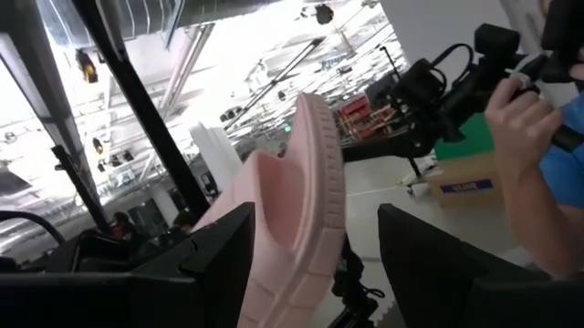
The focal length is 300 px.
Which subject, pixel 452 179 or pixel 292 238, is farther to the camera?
pixel 452 179

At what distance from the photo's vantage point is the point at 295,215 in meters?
0.141

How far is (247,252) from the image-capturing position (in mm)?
94

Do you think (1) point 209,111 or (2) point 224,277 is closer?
(2) point 224,277

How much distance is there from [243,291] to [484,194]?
3.395 m

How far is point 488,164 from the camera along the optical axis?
2.848 metres

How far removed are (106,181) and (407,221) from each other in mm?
5496

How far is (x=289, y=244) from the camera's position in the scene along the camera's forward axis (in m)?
0.137

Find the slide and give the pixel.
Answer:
[301,210]

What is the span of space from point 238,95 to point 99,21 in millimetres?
4747

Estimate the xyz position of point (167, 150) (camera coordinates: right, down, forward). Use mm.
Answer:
(-256, -32, 600)

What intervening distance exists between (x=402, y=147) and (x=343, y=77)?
477.1 centimetres

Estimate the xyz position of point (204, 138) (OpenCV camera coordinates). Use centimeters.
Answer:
(-155.0, -48.4, 516.5)

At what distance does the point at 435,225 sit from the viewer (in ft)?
10.069

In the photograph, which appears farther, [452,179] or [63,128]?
[452,179]

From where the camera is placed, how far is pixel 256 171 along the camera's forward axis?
6.47 inches

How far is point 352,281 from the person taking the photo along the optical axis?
79.3 cm

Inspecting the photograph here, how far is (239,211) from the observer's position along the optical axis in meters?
0.096
